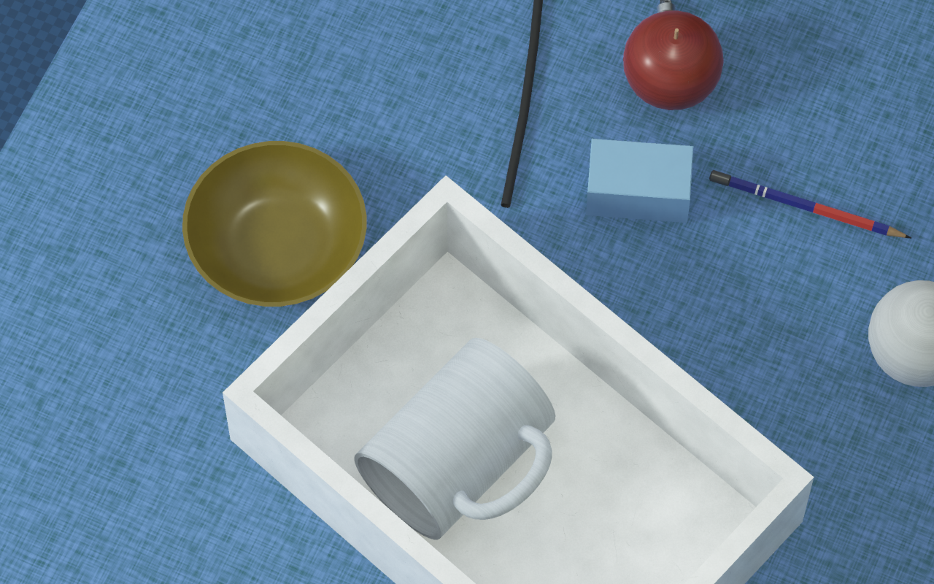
Prompt: How much is the width of the mug? Reply in plain English.
Response: The mug: about 0.4 feet.

Prompt: What's the range from the camera to the bowl? Reply in plain English.
Response: Estimated at 7.1 feet.

Prompt: Work out how far the pencil is from the camera's viewpoint. Reply in plain English.
Response: The depth is 7.1 feet.

Prompt: the bowl, width
Reply in plain English.
Response: Maybe 0.4 feet.

Prompt: Not the length, the width: how wide is the block? Reply in plain English.
Response: 0.2 feet or so.

Prompt: How far off is the mug from whoever took this picture? Reply in plain English.
Response: 6.6 feet, roughly.

